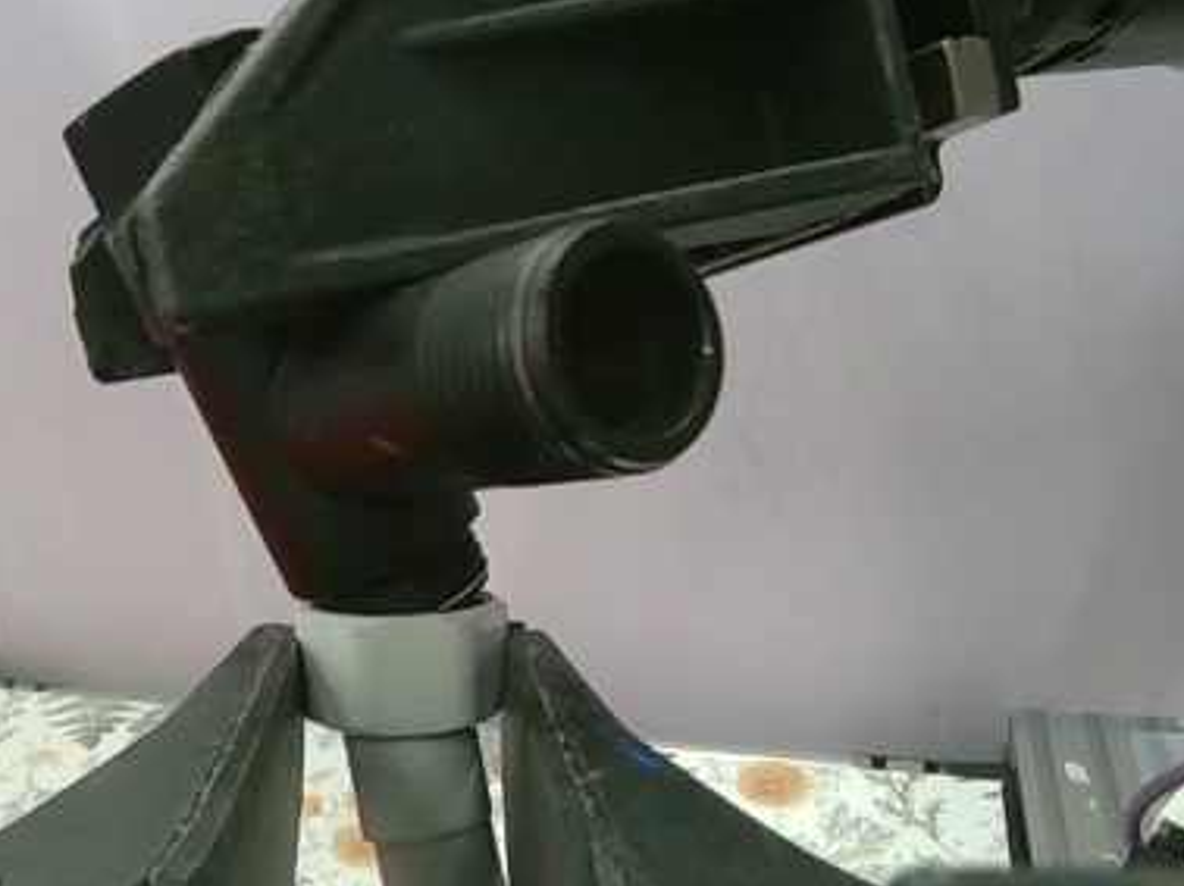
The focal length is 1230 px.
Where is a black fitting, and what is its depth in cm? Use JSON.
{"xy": [559, 358], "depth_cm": 9.2}
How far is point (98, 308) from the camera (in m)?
0.14
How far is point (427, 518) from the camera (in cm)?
13.2
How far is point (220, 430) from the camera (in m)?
0.13
